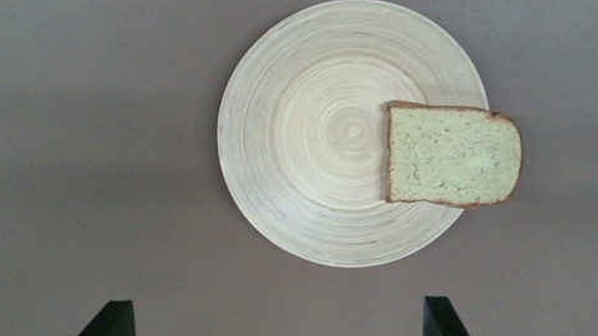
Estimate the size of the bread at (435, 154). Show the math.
True size ~ 13.8 cm
Edges: (388, 151), (520, 161)
Size in the image = sqrt((520 - 388)**2 + (161 - 151)**2) = 132 px
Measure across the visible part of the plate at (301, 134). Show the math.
True size ~ 29.9 cm
Edges: (315, 262), (380, 2)
Size in the image = sqrt((380 - 315)**2 + (262 - 2)**2) = 268 px
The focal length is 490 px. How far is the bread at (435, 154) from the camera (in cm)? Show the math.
Distance = focal length * true size / size in the image = 490 * 13.8 / 132 = 51.2 cm
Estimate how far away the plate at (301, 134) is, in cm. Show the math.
Distance = focal length * true size / size in the image = 490 * 29.9 / 268 = 54.7 cm
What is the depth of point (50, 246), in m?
0.598
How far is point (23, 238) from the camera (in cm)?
59.6
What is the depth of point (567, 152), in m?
0.581
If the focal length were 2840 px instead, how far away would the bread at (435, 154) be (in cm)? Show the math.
Distance = focal length * true size / size in the image = 2840 * 13.8 / 132 = 296.9 cm
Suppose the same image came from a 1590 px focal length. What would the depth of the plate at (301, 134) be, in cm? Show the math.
Distance = focal length * true size / size in the image = 1590 * 29.9 / 268 = 177.4 cm
